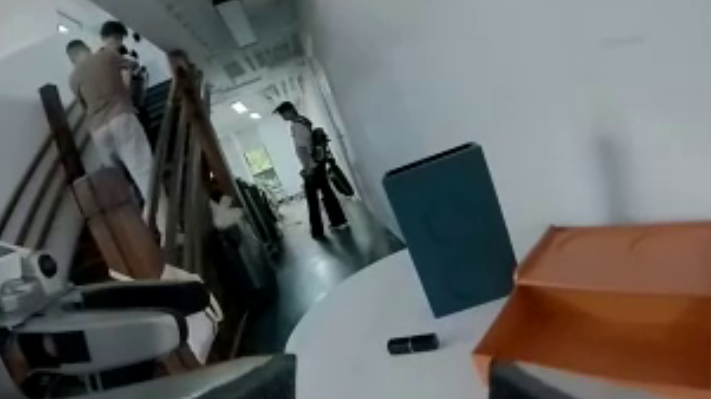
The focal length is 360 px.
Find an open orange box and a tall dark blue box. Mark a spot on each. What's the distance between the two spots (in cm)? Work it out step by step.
Open orange box: at (624, 305), depth ≈ 36.0 cm
Tall dark blue box: at (452, 230), depth ≈ 51.5 cm
Offset in the image plane ≈ 19.6 cm
Depth offset = 51.5 - 36.0 = 15.5 cm
Distance = √(offset in the image plane² + depth offset²) = √(19.6² + 15.5²) = 25.0 cm
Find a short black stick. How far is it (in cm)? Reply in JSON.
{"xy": [409, 348], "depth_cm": 48.8}
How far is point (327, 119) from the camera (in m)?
3.570
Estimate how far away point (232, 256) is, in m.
2.533
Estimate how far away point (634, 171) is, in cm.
50.0
